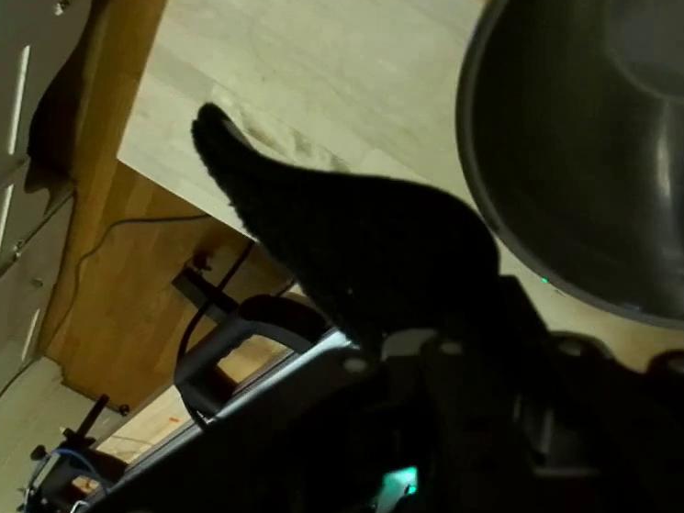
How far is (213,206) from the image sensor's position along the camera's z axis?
510 mm

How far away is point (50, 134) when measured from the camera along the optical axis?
1.86m

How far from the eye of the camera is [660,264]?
0.33 m

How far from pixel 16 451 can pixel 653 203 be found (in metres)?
2.71

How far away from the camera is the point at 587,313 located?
0.48 m

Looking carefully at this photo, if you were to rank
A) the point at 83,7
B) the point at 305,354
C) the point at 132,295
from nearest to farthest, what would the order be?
the point at 305,354 < the point at 83,7 < the point at 132,295

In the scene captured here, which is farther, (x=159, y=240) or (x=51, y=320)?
(x=51, y=320)

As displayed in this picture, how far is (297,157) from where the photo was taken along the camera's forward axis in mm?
459

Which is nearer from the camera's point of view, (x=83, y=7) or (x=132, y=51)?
(x=83, y=7)

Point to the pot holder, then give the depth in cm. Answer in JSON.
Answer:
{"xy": [378, 236], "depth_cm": 16.1}

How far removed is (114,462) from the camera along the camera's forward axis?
104.6cm

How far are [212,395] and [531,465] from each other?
2.379 feet

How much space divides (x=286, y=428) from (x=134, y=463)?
1.02 metres

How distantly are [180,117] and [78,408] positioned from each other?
2601 millimetres

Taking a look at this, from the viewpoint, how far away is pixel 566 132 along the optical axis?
0.34 m

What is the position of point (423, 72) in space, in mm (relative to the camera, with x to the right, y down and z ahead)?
(48, -108, 391)

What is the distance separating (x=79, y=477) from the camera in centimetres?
111.1

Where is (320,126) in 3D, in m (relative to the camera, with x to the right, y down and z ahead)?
(-0.014, -0.085, 0.437)
